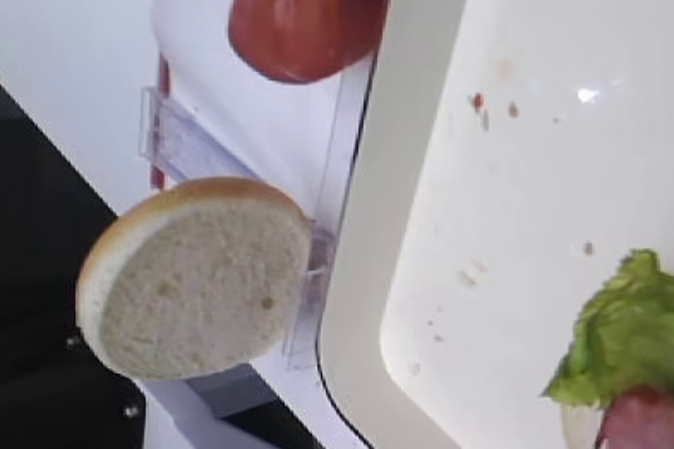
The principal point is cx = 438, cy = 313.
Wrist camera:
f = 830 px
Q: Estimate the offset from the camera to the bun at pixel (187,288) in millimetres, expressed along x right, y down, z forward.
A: (-94, -9, 314)
